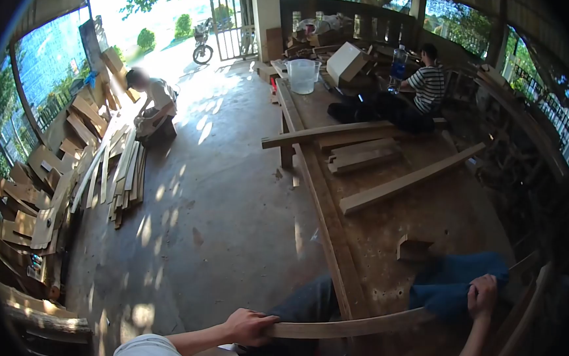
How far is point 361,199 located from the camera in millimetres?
556

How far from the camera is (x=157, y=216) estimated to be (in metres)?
1.29

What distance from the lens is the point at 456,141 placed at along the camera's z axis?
1.55 meters

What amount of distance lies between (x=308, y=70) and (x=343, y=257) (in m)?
0.89

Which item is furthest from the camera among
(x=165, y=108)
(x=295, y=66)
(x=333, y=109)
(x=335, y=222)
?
(x=165, y=108)

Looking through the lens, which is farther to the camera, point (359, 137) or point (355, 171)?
point (359, 137)

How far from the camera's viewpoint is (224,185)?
140.5cm

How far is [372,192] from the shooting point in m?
0.56

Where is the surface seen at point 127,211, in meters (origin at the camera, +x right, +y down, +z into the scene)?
(-1.259, 0.270, 1.247)

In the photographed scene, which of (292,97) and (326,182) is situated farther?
(292,97)

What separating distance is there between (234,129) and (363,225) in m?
1.65

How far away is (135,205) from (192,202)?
1.918ft

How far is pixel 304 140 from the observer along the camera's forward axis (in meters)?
0.73

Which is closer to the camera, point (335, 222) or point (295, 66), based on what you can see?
point (335, 222)

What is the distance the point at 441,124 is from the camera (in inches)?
31.06

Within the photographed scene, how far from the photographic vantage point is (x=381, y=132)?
722 mm

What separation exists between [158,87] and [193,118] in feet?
2.11

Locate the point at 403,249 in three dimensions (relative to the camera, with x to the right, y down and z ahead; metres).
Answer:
(0.321, 0.193, 0.454)

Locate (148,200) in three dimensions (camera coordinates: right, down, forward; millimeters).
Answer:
(-1111, 180, 1380)

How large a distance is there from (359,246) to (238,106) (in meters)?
2.09

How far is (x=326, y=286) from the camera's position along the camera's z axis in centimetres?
55.0

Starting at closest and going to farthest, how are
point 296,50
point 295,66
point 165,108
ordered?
1. point 295,66
2. point 165,108
3. point 296,50

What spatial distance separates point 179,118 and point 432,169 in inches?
94.48
